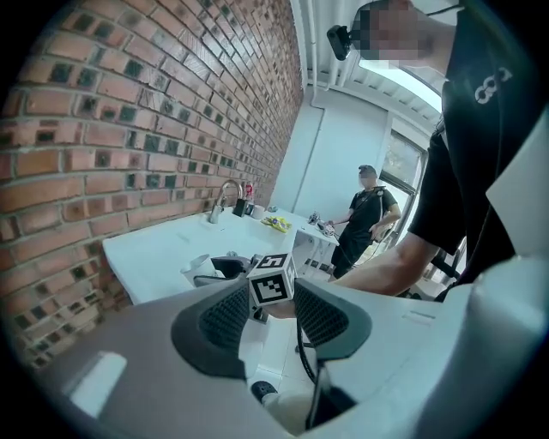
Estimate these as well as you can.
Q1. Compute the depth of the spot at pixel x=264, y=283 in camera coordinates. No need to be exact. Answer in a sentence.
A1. The range from the camera to the spot at pixel x=264, y=283 is 19 cm.

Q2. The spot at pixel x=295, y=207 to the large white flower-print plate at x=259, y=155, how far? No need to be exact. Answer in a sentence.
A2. I can't spot any large white flower-print plate.

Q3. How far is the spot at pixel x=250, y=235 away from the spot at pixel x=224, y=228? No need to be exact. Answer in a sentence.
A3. The estimated distance from the spot at pixel x=224, y=228 to the spot at pixel x=250, y=235 is 16 cm.

